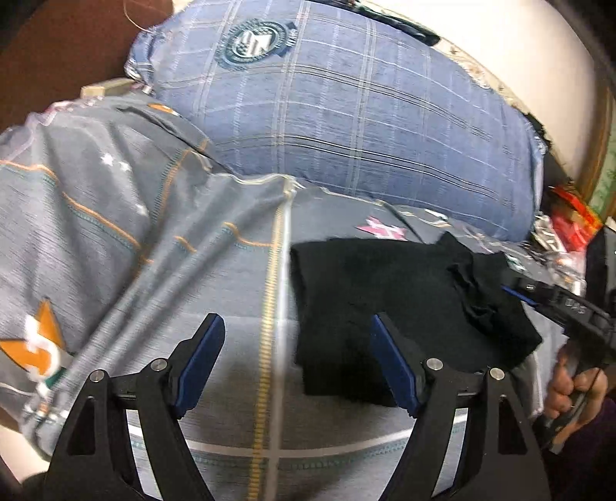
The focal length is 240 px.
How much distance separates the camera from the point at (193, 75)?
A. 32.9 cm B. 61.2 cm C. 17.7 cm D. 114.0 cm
A
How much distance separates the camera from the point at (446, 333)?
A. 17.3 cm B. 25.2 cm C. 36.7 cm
A
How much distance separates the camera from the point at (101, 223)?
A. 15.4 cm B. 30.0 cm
A
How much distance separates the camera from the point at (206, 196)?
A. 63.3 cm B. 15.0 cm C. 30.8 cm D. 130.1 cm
C
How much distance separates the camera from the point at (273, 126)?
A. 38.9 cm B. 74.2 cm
A
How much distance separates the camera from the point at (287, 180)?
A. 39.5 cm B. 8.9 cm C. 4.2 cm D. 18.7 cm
A
